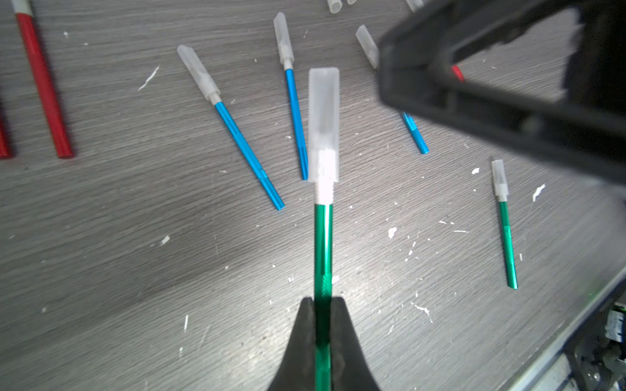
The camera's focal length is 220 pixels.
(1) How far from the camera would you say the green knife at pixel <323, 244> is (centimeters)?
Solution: 8.1 centimeters
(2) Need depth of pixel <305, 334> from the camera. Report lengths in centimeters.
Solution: 7.2 centimeters
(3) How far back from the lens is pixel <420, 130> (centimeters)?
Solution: 24.3 centimeters
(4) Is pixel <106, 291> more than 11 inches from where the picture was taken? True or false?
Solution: False
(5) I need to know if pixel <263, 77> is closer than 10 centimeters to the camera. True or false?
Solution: False
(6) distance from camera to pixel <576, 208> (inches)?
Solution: 12.4 inches
